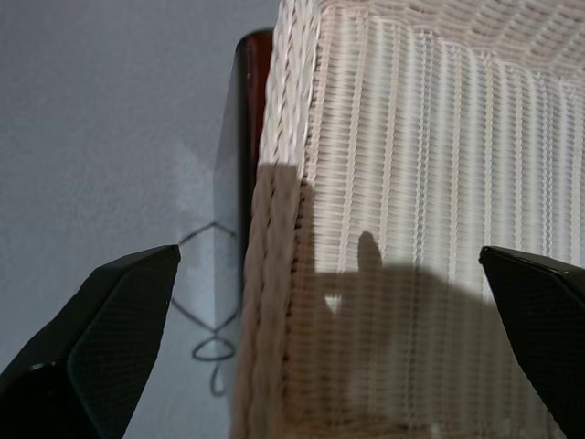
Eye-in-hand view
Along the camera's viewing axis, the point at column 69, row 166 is 583 millimetres out.
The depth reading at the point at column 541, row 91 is 268 millimetres.
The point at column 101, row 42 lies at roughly 609 millimetres from the camera.
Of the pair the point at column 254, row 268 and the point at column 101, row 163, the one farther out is the point at column 101, row 163.
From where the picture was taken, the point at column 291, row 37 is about 183 millimetres away.
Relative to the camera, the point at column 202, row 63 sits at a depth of 614 millimetres.
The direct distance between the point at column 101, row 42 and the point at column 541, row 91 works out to 651 millimetres.
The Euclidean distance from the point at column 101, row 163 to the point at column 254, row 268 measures 518 millimetres.
